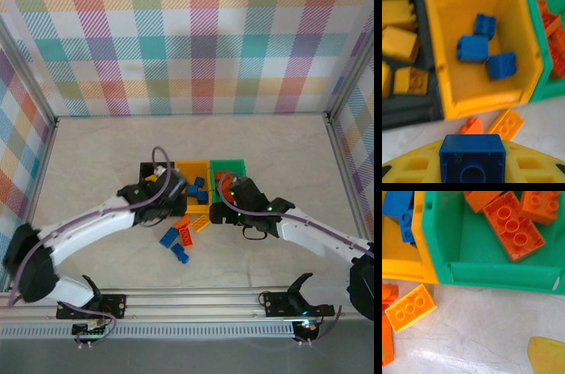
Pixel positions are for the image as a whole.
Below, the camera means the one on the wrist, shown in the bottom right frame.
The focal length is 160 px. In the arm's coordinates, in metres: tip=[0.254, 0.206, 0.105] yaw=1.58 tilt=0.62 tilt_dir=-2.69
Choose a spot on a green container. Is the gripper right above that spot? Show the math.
Green container: pixel (502, 274)
Spot straight below the gripper: (478, 324)
Error right in the picture ≈ 0.028 m
Error up in the picture ≈ 0.049 m
Picture right, in the arm's axes = (cos(yaw), sin(yaw)) = (cos(1.58), sin(1.58)) = (-0.009, 1.000)
Picture up, in the arm's axes = (-sin(yaw), cos(yaw)) = (-1.000, -0.009)
Move = error right × picture right + error up × picture up = 0.028 × (-0.009, 1.000) + 0.049 × (-1.000, -0.009) = (-0.049, 0.028) m
New position = tip + move = (0.254, 0.206) + (-0.049, 0.028) = (0.205, 0.234) m
Distance to move = √((-0.049)² + 0.028²) = 0.056 m
Lined up (within 0.02 m)? 0.056 ≥ 0.02, so no
